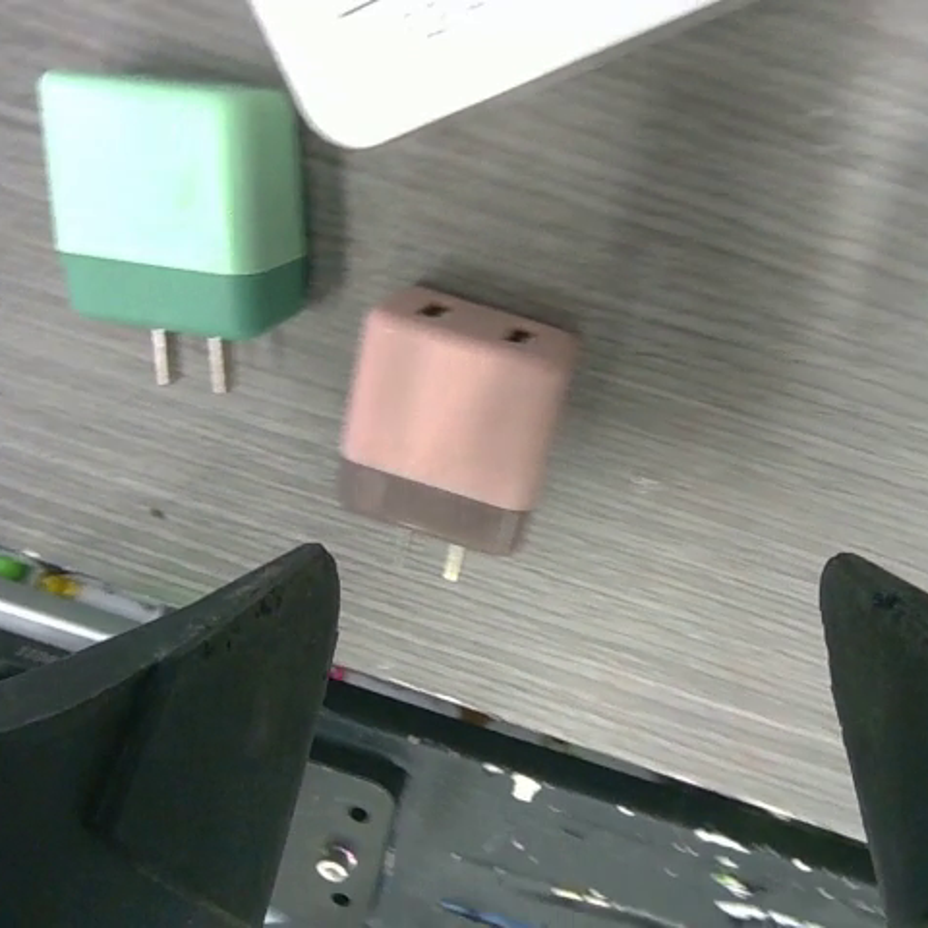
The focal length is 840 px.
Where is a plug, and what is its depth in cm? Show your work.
Location: (171, 155)
Opposite edges: (55, 238), (301, 219)
Span in the image = sqrt((301 - 55)^2 + (238 - 219)^2) = 247 px
True span ≈ 4.5 cm
Distance from the camera = focal length * true span / span in the image = 840 * 4.5 / 247 = 15.3 cm
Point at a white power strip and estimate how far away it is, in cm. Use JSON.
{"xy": [393, 62], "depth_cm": 13.1}
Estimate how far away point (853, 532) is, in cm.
18.9
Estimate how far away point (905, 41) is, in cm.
14.6
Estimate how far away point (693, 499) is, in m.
0.191
